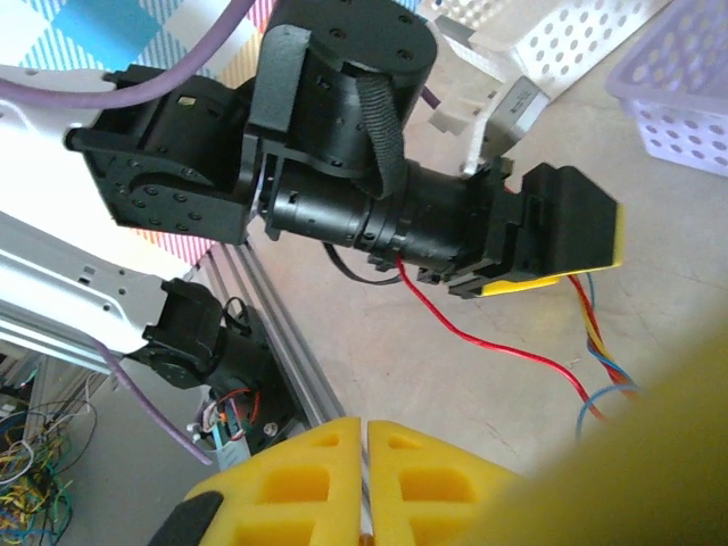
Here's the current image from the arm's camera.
**Question:** Work out which of the spot at pixel x=328, y=139 and the spot at pixel x=601, y=291 is closer to the camera.
**Answer:** the spot at pixel x=328, y=139

**Question:** Which is further off, the spot at pixel x=695, y=90 or the spot at pixel x=142, y=421?
**Answer:** the spot at pixel x=142, y=421

**Question:** Report the depth value at the spot at pixel x=358, y=502. Roughly is fine. Spell it out.
**Answer:** six centimetres

**Question:** Give me the range from the camera to the spot at pixel x=440, y=229. Roughly is fine. Spell it out.
**Answer:** twenty-four centimetres

**Question:** Judging from the image, how far is the spot at pixel x=328, y=139 from the spot at pixel x=142, y=421? Roughly is fine. Spell it out.
**Answer:** fifty-seven centimetres

